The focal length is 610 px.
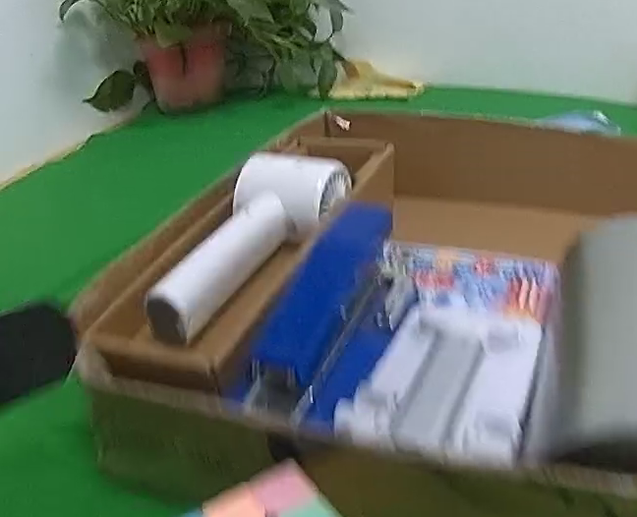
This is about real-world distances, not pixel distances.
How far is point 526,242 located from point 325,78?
0.585 m

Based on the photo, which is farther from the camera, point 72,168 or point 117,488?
point 72,168

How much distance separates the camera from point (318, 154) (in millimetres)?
441

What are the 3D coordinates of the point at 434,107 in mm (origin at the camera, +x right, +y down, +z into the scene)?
(148, -206, 794)

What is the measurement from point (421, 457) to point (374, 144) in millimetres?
288

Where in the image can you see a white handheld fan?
(247, 247)

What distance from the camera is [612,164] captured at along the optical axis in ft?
1.352

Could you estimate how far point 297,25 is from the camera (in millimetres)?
881

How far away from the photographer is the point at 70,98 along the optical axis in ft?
2.835

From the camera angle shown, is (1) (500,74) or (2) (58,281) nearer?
(2) (58,281)

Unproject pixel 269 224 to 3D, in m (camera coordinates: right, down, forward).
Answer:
(-0.025, -0.018, 0.317)

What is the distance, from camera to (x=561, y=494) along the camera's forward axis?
0.528 feet

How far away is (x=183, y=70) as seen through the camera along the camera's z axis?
90.0 cm

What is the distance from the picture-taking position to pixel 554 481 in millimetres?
160

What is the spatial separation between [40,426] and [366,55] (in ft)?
2.658

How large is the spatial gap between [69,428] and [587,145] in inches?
15.53

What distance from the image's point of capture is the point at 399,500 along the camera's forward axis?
0.622 feet

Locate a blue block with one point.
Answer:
(325,293)

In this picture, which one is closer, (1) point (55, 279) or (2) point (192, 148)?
(1) point (55, 279)
